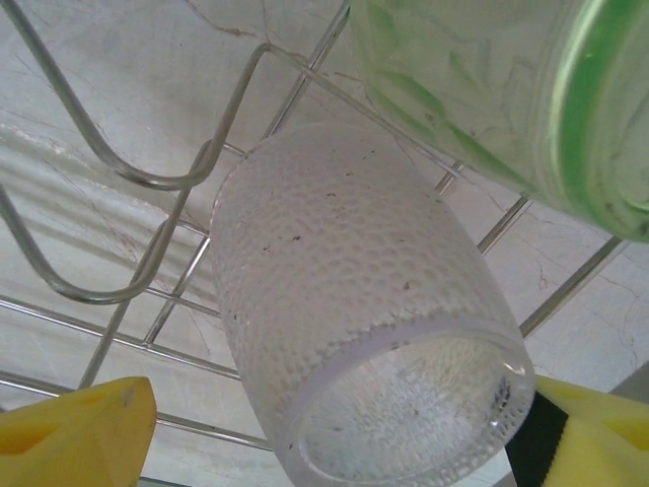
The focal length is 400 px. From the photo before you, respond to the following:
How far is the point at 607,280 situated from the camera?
213 millimetres

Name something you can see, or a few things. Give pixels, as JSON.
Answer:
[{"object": "frosted cup", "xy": [345, 294]}]

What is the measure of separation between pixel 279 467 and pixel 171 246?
0.168m

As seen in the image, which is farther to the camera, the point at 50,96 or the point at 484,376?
the point at 50,96

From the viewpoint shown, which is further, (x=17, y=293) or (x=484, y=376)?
(x=17, y=293)

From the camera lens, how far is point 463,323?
6.1 centimetres

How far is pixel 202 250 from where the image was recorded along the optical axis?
0.544 feet

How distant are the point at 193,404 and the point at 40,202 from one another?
12.4 cm

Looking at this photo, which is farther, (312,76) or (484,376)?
(312,76)

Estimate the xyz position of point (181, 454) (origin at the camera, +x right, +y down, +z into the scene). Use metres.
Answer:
(-0.080, 0.121, 0.229)

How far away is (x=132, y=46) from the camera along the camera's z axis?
126 millimetres

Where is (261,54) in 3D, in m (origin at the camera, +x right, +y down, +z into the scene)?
(-0.020, -0.064, 0.133)

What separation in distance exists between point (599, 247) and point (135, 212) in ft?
0.716

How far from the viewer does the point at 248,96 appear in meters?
0.139

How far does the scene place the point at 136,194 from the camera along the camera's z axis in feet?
0.492

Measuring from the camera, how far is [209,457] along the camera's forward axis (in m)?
0.234

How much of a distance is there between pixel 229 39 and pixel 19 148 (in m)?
0.081

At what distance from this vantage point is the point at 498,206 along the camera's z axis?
0.584 feet
